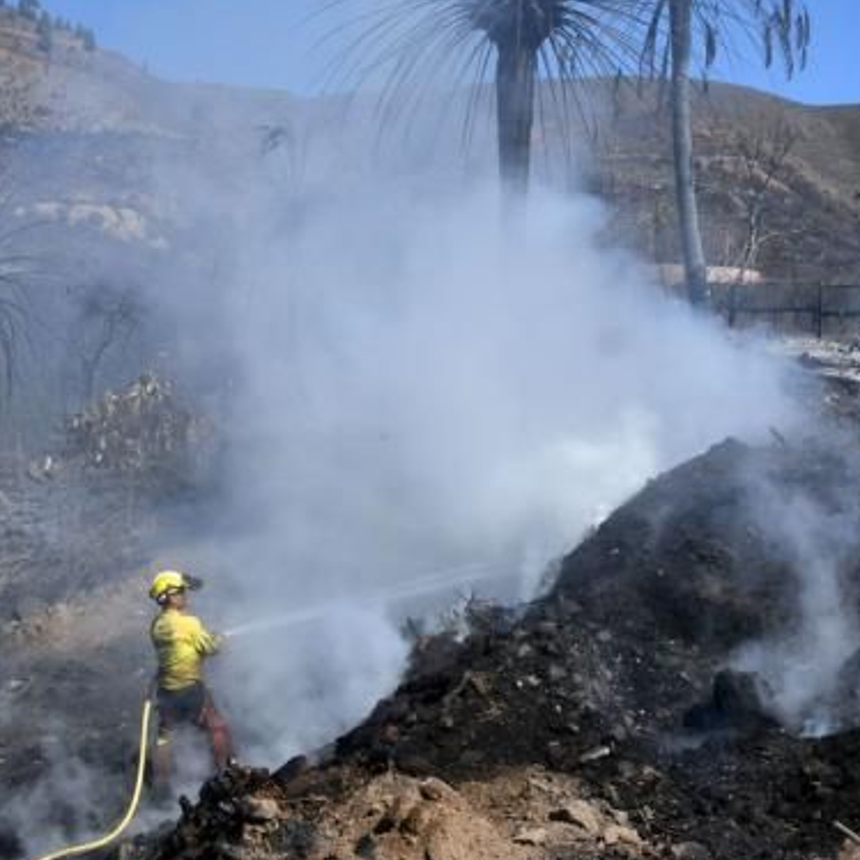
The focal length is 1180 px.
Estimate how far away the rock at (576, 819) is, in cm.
459.4
